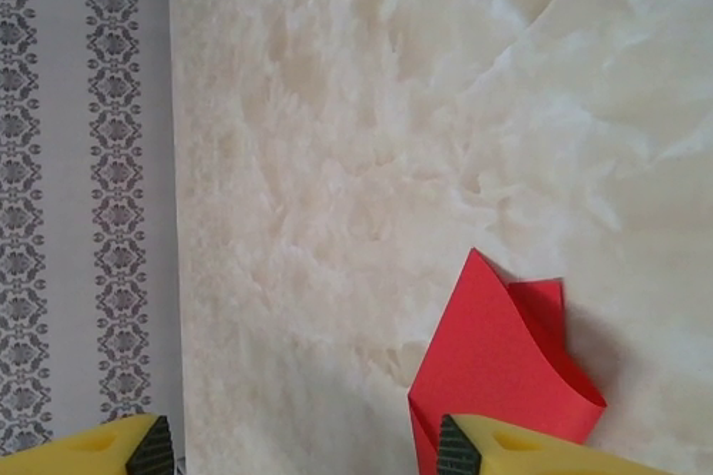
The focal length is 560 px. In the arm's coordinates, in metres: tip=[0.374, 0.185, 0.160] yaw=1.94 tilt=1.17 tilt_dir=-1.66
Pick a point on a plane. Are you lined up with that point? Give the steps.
Plane: at (495, 353)
Where the gripper would land if lowered vertically: right of the image
Gap right in the image ~ -0.102 m
Gap up in the image ~ -0.024 m
Image right, in the arm's axes = (cos(yaw), sin(yaw)) = (cos(1.94), sin(1.94)) = (-0.361, 0.933)
Image up, in the arm's axes = (-sin(yaw), cos(yaw)) = (-0.933, -0.361)
Move = gap right * image right + gap up * image up = -0.102 * (-0.361, 0.933) + (-0.024) * (-0.933, -0.361) = (0.059, -0.087) m
Goal = tip + move = (0.374, 0.185) + (0.059, -0.087) = (0.433, 0.098) m
Length of the move = sqrt(0.059**2 + (-0.087)**2) = 0.105 m
Lined up (within 0.02 m)? 0.105 >= 0.02, so no
